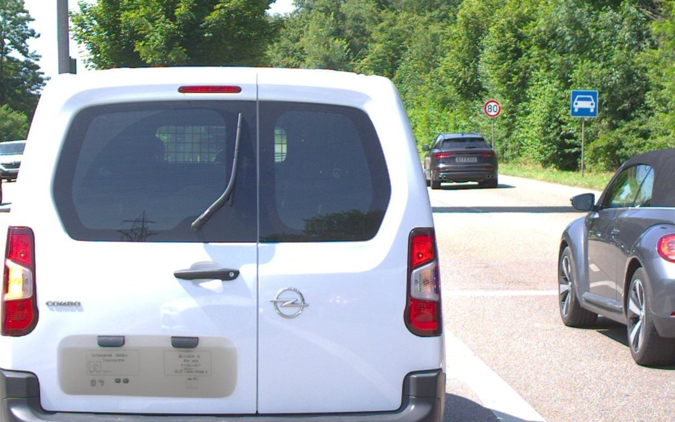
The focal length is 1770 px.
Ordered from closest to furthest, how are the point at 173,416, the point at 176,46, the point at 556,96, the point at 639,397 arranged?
the point at 173,416
the point at 639,397
the point at 176,46
the point at 556,96

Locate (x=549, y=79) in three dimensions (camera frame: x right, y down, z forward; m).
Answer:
(8.34, -5.14, 69.81)

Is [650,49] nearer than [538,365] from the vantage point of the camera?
No

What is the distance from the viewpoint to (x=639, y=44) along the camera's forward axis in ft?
188

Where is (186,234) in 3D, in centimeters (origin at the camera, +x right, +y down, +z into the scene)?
(-57, 9, 661)

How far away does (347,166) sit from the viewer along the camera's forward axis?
22.6 feet

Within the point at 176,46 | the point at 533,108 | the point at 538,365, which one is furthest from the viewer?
the point at 533,108

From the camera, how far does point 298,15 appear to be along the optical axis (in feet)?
163

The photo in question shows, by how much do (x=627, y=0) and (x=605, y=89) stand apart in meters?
4.50

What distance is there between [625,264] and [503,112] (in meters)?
62.5

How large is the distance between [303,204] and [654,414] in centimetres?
410

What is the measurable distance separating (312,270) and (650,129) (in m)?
50.9

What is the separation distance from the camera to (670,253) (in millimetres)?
11660

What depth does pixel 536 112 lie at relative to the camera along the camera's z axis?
71.6m

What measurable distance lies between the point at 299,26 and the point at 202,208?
4212 centimetres

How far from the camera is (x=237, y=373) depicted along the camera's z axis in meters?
6.59

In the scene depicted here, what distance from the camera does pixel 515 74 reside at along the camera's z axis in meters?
71.9

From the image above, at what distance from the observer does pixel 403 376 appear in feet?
21.8

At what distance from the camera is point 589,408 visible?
10.3m

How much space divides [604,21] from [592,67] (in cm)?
161

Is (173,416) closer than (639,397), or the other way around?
(173,416)

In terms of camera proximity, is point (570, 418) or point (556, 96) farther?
point (556, 96)

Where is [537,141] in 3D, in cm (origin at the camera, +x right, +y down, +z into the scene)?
(801, -278, 7113)
